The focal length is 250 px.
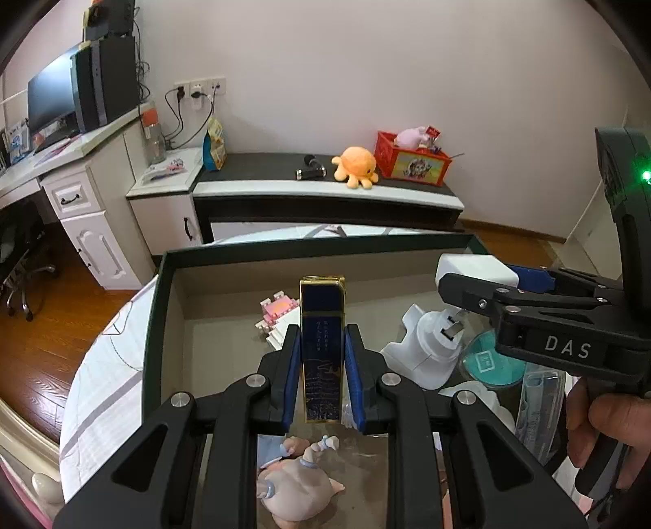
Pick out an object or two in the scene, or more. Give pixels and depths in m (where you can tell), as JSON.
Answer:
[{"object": "charger", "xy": [472, 267], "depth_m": 0.131}, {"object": "white adapter", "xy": [427, 346], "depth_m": 0.137}, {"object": "pig figurine", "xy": [293, 484]}, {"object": "open dark-rimmed box", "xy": [309, 250], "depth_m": 0.188}]

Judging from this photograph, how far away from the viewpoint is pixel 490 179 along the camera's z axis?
1330 mm

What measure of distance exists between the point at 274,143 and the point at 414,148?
65.4 centimetres

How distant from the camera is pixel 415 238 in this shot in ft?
0.67

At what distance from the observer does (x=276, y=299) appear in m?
0.18

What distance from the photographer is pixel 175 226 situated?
915mm

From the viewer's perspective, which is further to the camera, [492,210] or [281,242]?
[492,210]

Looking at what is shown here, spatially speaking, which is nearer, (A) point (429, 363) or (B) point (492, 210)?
(A) point (429, 363)

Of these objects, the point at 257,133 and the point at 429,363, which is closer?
the point at 429,363

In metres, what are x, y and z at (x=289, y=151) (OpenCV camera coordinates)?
(-0.145, -0.569, 1.122)

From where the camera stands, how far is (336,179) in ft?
3.21

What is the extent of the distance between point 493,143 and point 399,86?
2.413 ft

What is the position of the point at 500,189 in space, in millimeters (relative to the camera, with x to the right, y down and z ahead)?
(1296, -567, 1388)

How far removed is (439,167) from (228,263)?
1.16 m

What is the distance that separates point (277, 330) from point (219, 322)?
5.7 cm

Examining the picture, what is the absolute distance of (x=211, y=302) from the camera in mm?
189

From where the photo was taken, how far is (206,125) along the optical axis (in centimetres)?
94.0

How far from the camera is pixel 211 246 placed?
0.17 metres
